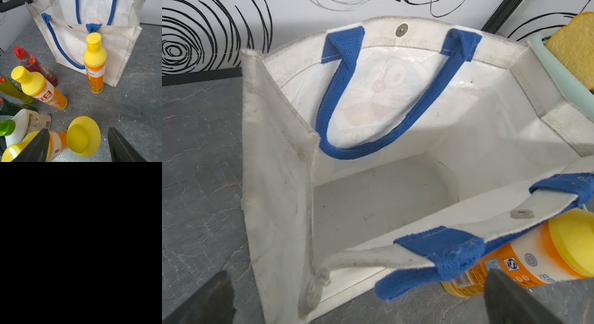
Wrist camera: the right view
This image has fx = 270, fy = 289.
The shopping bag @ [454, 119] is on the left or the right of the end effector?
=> Should be right.
